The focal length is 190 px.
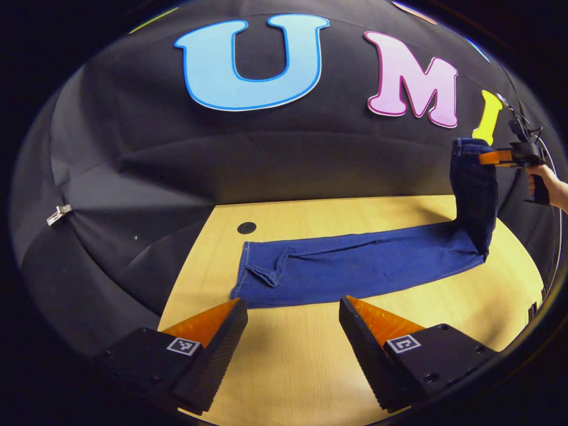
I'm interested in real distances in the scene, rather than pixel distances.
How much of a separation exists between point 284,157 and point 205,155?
0.200m

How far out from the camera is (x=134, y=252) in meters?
0.493

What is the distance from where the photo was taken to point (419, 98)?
0.960 ft

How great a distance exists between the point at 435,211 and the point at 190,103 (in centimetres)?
78.9

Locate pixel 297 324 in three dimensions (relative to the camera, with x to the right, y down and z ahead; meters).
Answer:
(0.020, 0.208, 0.261)

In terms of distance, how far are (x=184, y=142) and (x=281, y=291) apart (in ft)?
1.426

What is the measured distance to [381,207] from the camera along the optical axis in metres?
0.540

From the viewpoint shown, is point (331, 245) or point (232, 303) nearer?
point (232, 303)

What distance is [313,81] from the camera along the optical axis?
0.294m

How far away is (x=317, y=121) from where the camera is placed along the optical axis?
37.1 centimetres

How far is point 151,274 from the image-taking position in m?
0.514

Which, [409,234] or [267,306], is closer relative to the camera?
[267,306]

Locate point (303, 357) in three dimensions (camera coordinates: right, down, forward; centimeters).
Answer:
(2.7, 24.8, 20.5)

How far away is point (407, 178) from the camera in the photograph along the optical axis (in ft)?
1.659

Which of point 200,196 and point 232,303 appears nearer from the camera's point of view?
point 232,303

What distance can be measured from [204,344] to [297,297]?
26.3 cm

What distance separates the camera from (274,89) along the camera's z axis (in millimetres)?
304

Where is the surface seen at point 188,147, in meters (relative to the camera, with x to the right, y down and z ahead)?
(-0.235, -0.182, 0.397)

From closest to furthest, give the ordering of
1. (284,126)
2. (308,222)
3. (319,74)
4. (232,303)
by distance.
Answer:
(232,303), (319,74), (284,126), (308,222)

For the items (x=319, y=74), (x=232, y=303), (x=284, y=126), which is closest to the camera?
(x=232, y=303)

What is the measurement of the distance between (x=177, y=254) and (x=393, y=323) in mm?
653

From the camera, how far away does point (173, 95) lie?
29.1 centimetres

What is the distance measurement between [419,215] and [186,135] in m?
0.700
